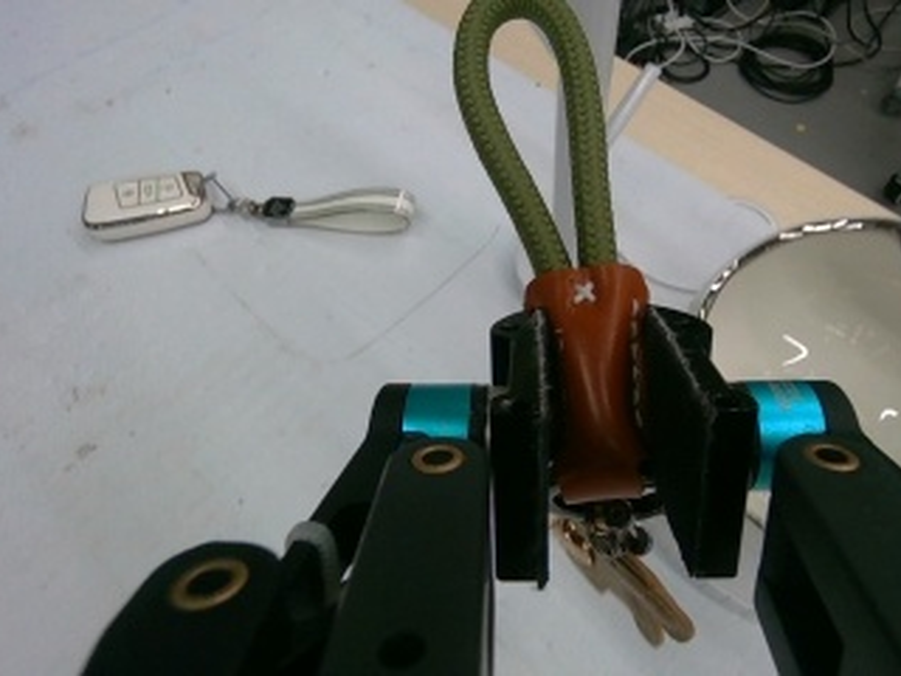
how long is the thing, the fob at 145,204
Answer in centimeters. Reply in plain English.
Lengthwise, the fob at 145,204 comes in at around 7 centimeters.
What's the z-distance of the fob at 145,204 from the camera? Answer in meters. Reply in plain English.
In this image, the depth of the fob at 145,204 is roughly 0.35 meters.
